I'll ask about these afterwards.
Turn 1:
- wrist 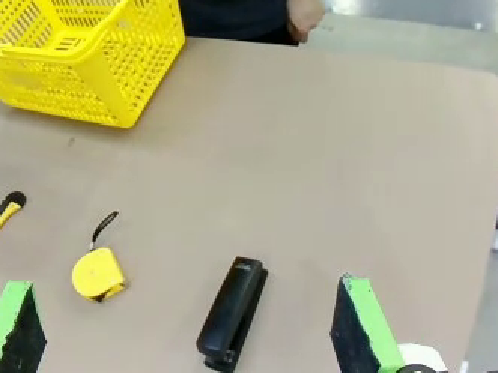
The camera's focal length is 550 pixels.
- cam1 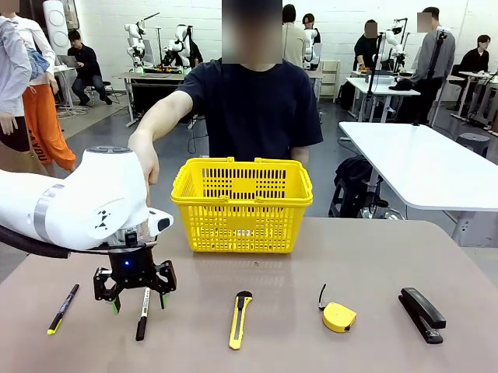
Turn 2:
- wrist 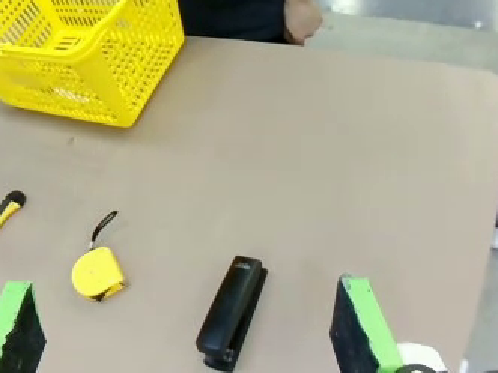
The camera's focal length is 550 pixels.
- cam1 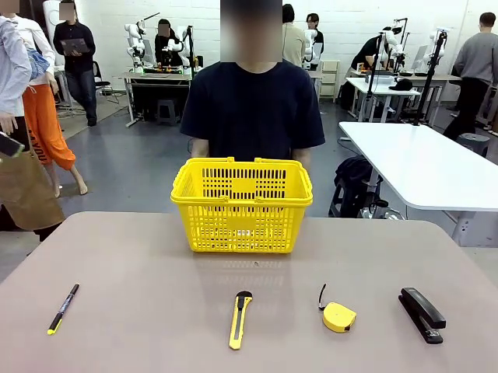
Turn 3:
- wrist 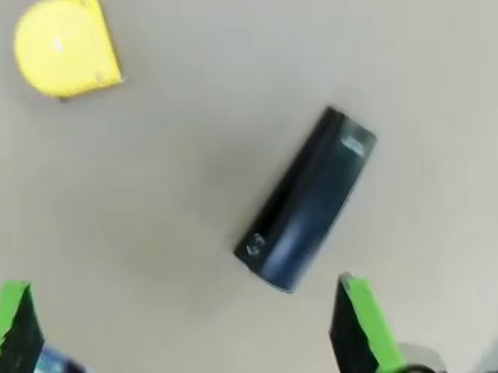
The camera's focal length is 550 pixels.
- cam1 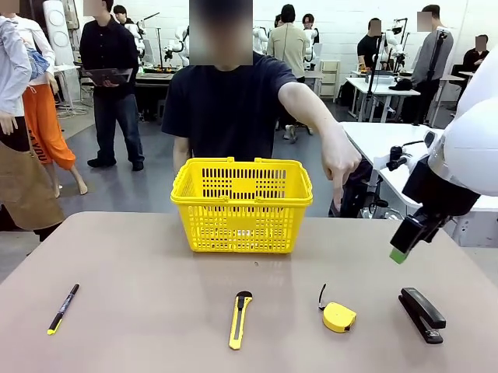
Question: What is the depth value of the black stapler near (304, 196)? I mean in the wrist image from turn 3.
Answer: 32.2 cm.

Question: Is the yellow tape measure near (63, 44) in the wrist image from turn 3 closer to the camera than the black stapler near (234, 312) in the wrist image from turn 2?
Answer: Yes.

